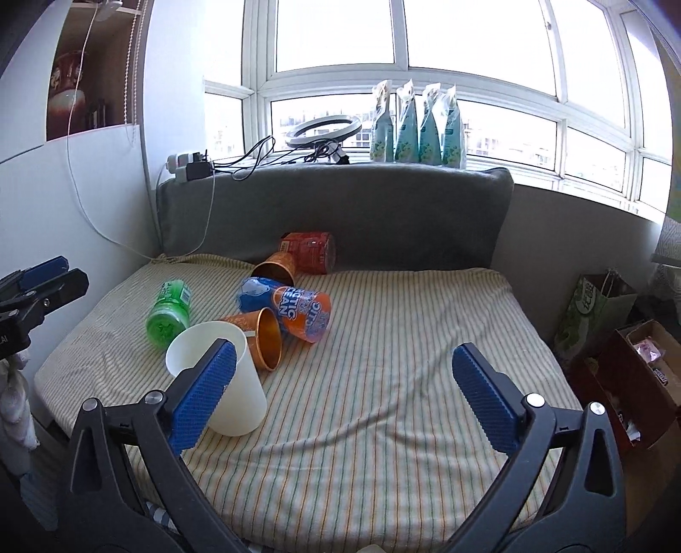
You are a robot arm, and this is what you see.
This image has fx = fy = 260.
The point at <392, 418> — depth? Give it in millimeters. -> 217 millimeters
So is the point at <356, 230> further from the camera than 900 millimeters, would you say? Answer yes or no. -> no
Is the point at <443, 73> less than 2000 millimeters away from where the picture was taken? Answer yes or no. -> yes
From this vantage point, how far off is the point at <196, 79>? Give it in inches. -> 24.4 inches
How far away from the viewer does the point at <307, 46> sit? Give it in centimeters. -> 93.9 centimeters
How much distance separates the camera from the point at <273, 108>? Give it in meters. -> 1.133 meters
